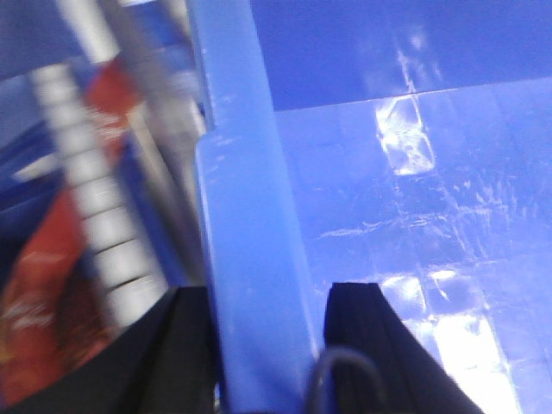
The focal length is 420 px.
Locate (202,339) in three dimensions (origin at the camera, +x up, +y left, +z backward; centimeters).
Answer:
(-3.1, 1.3, -8.7)

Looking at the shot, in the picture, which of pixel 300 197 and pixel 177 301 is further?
pixel 300 197

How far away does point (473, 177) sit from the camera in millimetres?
300

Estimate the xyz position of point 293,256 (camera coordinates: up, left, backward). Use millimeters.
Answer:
(-15, -6, -95)

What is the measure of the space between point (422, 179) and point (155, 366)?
25.7 centimetres

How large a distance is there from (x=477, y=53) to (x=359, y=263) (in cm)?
16.4

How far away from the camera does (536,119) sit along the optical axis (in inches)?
12.49

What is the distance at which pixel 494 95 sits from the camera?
323 mm

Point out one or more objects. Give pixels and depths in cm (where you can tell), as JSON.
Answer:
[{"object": "blue bin", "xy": [414, 198], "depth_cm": 29.2}, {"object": "red packet", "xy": [44, 293]}]

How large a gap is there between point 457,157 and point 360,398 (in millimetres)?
268

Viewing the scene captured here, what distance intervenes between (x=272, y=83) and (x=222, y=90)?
0.183 metres

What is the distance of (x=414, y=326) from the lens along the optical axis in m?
0.263

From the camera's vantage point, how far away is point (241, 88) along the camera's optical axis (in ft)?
0.329

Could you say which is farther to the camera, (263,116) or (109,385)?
(263,116)

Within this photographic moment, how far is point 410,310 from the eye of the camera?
267 millimetres

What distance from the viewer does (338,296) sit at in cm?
9.7

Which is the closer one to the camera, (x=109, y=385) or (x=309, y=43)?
(x=109, y=385)

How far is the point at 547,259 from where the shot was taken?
28.3 centimetres
